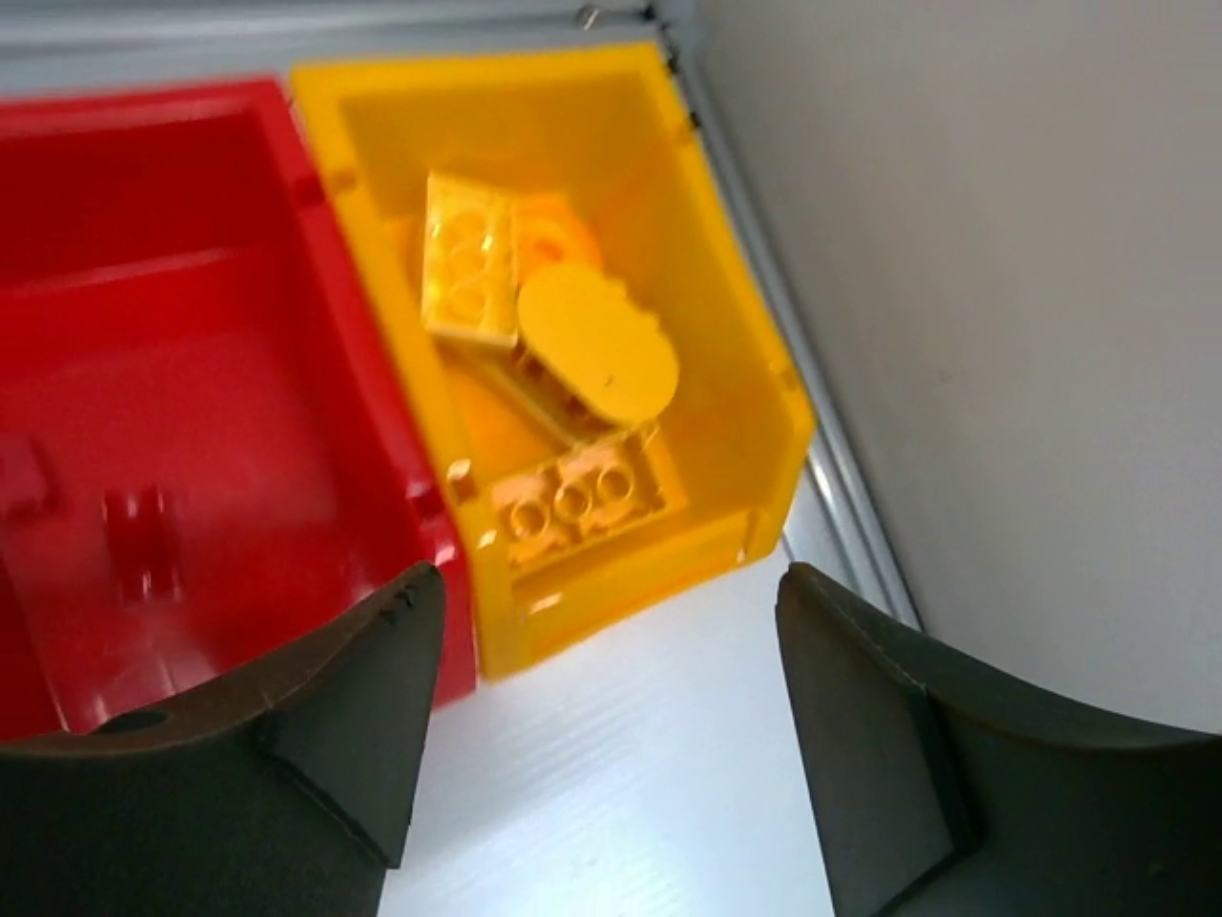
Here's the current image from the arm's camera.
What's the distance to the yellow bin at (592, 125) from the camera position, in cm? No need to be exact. It's about 27 centimeters away.
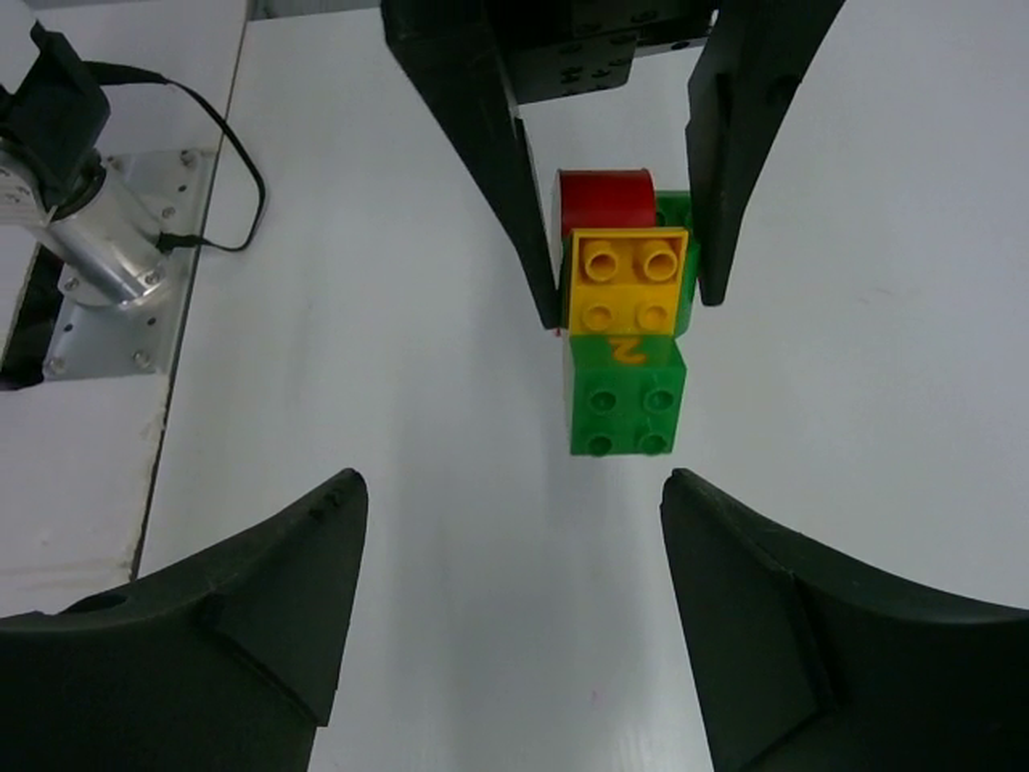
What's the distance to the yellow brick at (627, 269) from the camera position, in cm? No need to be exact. It's about 18 centimeters away.
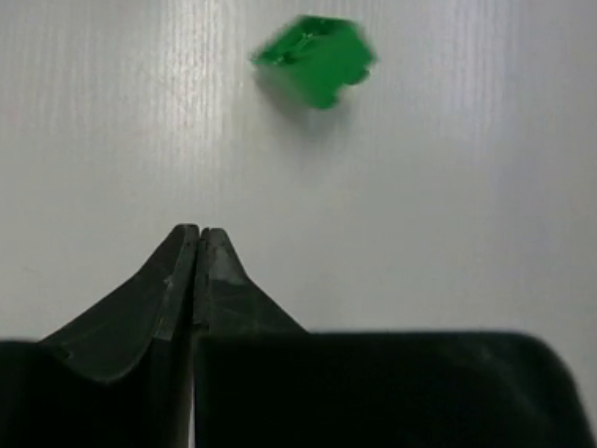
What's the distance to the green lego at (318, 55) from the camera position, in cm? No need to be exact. It's about 26 centimeters away.
